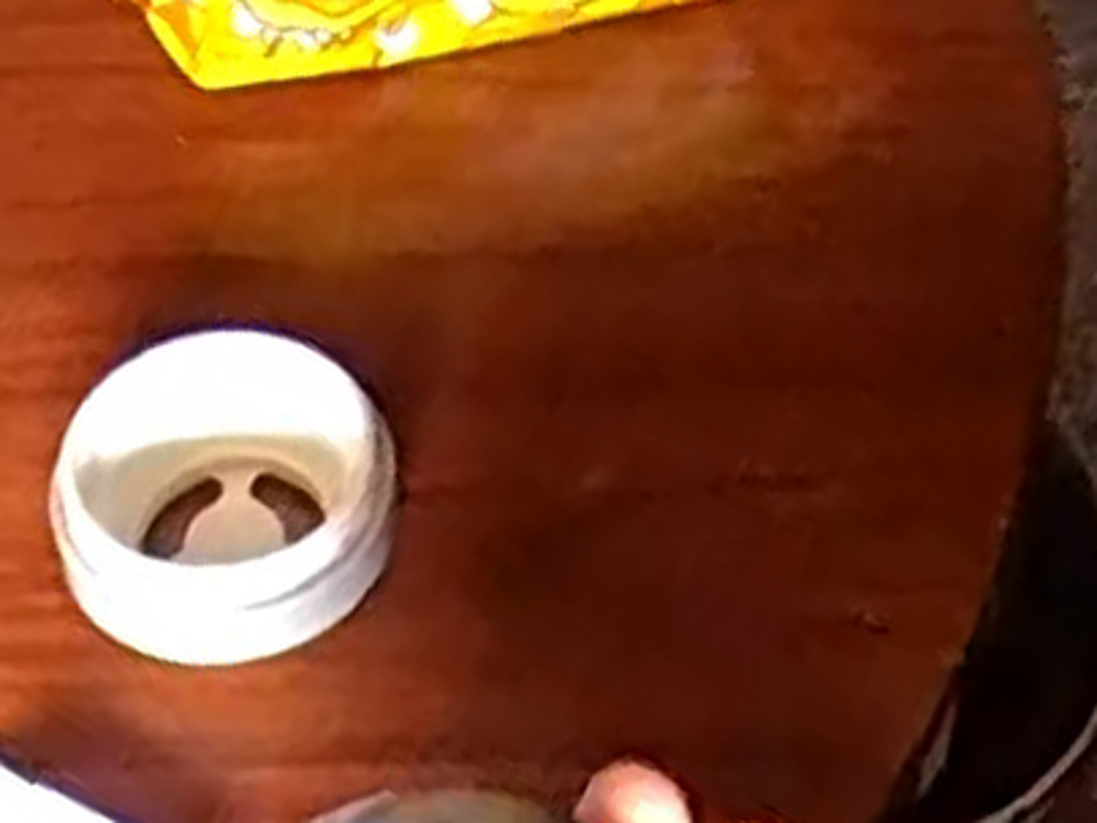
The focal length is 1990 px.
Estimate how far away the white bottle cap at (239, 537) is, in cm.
39.8
